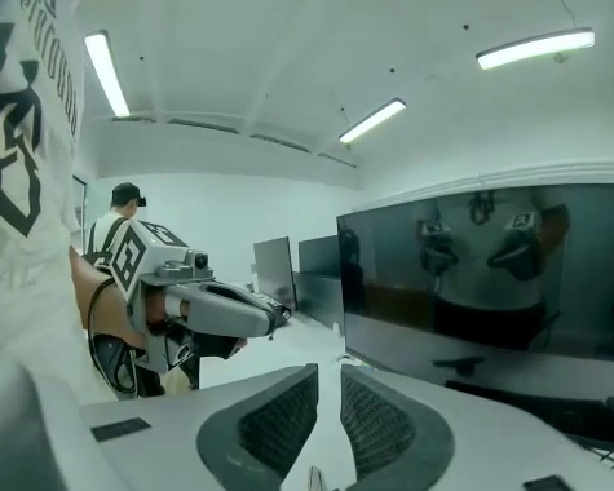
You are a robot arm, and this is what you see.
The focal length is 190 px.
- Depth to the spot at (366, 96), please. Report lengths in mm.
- It's about 2595 mm away.
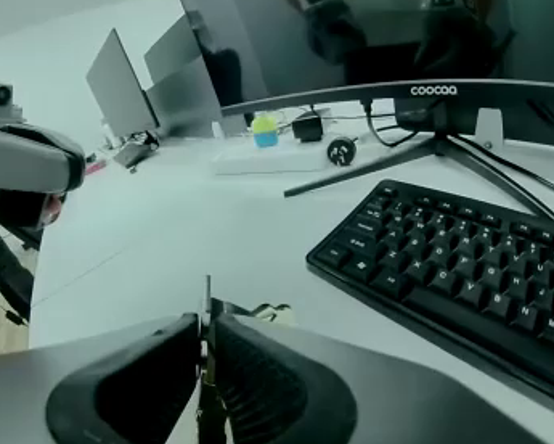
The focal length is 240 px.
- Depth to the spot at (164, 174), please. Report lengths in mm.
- It's about 554 mm away.
